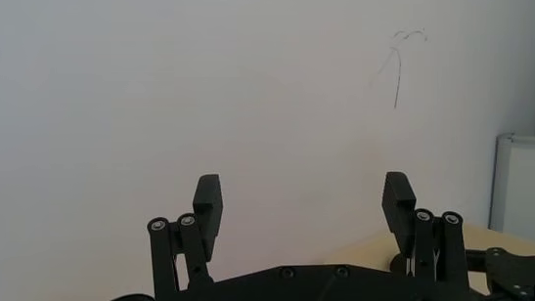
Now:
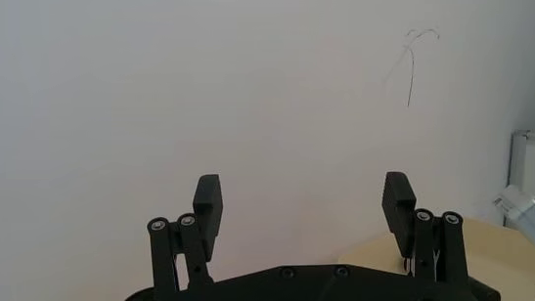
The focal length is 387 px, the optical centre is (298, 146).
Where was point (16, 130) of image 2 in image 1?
out of view
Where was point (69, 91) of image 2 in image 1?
out of view
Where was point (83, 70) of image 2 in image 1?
out of view
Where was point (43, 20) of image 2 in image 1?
out of view
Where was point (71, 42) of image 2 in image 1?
out of view
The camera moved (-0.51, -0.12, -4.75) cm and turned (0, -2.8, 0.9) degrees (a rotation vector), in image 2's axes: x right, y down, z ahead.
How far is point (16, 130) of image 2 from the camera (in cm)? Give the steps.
Same point in image 1: out of view, so can't triangulate
Depth by eye ≈ 35.8 cm
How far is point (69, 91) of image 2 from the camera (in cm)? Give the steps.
Same point in image 1: out of view, so can't triangulate
Depth by eye ≈ 38.0 cm
